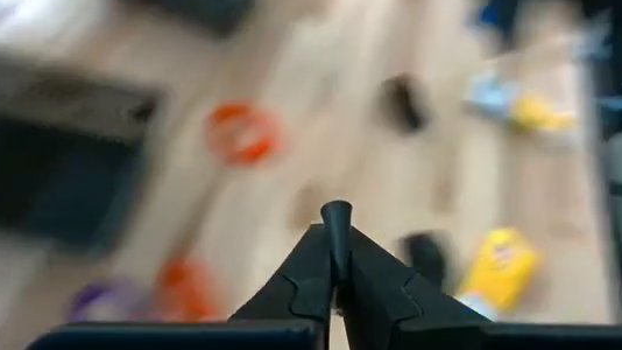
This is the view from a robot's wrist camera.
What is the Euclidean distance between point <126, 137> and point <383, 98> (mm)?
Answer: Roughly 221 mm
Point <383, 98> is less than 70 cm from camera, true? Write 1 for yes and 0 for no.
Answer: 1
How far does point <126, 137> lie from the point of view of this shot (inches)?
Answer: Roughly 10.8 in
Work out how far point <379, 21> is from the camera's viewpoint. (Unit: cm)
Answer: Roughly 40.1 cm
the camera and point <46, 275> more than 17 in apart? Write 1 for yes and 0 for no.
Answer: 0
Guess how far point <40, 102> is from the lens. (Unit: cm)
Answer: Roughly 25.4 cm
